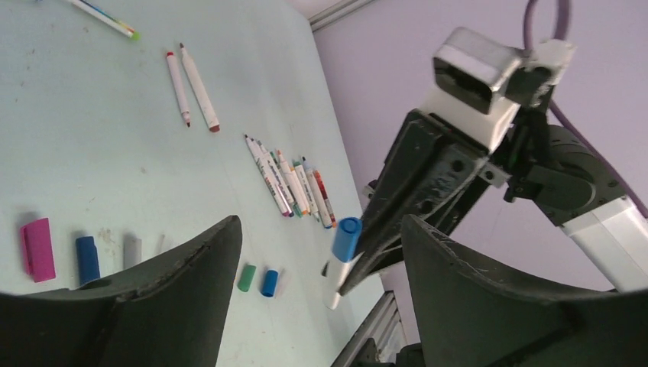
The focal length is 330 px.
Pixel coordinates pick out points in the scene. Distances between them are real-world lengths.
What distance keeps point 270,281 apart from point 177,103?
0.794 ft

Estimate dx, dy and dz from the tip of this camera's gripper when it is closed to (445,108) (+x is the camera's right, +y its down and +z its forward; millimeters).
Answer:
(81, -68, 67)

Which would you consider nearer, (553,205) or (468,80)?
(468,80)

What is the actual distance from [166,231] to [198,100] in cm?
16.9

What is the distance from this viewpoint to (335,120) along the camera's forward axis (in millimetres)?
819

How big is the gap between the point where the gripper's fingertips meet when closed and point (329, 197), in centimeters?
51.2

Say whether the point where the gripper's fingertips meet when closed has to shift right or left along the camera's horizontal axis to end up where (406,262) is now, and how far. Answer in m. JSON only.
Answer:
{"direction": "right", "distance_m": 0.037}

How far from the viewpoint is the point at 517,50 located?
17.6 cm

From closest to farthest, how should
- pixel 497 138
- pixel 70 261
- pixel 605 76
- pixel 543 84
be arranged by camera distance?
pixel 543 84 → pixel 497 138 → pixel 70 261 → pixel 605 76

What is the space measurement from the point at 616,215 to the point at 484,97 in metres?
0.190

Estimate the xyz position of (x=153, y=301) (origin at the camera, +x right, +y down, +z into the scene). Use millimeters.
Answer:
(-38, 26, 72)

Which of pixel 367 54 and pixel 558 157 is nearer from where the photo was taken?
pixel 558 157

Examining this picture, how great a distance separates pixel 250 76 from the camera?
0.516 meters

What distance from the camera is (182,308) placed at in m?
0.087

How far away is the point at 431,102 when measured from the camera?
22.3 centimetres

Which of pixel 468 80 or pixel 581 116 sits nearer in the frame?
pixel 468 80

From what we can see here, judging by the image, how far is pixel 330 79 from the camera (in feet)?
2.863

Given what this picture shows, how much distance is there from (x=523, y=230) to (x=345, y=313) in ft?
1.455

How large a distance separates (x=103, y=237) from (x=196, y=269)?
0.219 m

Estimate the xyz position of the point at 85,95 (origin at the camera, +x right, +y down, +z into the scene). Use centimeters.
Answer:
(-20.6, -7.6, 27.8)

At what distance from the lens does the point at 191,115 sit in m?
0.383

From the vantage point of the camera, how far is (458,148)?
0.203 meters

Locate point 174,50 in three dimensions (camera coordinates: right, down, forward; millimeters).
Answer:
(-179, -158, 385)

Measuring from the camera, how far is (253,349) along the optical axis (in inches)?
14.71

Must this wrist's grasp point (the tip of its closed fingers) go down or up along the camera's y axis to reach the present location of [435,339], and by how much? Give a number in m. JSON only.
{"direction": "down", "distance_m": 0.032}

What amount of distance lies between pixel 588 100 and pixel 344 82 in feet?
1.742

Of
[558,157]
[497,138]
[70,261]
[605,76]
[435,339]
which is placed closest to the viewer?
[435,339]
